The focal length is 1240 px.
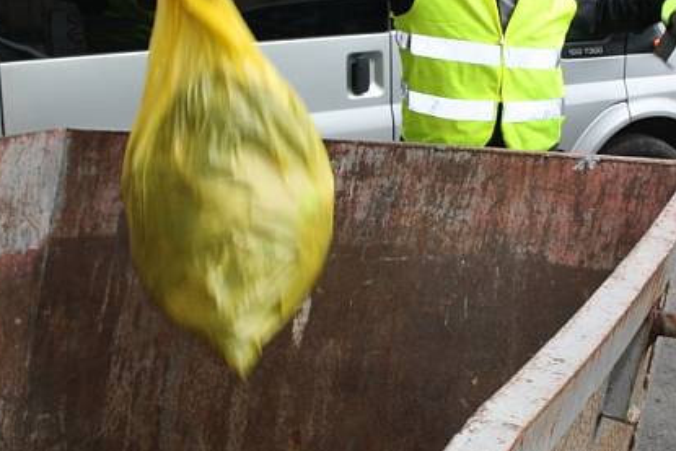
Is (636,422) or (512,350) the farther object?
(512,350)

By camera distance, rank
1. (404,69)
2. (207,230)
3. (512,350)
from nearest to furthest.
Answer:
(207,230), (512,350), (404,69)

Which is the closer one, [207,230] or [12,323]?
[207,230]

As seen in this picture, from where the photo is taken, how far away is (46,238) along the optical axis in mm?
3452

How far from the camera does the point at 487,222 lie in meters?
3.09

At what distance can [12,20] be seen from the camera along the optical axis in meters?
3.95

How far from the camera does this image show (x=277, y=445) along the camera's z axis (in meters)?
3.25

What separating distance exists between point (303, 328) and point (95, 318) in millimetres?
594

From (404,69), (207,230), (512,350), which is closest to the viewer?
(207,230)

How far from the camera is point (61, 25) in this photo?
160 inches

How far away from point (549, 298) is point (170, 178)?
1014 mm

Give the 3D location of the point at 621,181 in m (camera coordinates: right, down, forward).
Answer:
(0.68, -0.11, 2.95)

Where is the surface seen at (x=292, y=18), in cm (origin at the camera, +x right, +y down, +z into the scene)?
(-16, -74, 445)

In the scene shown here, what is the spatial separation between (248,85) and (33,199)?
46.2 inches

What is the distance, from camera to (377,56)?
4.67m

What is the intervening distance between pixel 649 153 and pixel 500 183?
8.99 ft

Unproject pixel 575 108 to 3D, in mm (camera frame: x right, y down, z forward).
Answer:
(1013, -499, 5236)

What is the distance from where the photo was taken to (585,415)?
2116mm

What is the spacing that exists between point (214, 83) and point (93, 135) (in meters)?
1.10

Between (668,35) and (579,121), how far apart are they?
68.7 inches

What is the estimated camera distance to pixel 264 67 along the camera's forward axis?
2.51 m

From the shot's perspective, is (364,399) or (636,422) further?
(364,399)

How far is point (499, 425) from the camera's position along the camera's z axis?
1689 millimetres
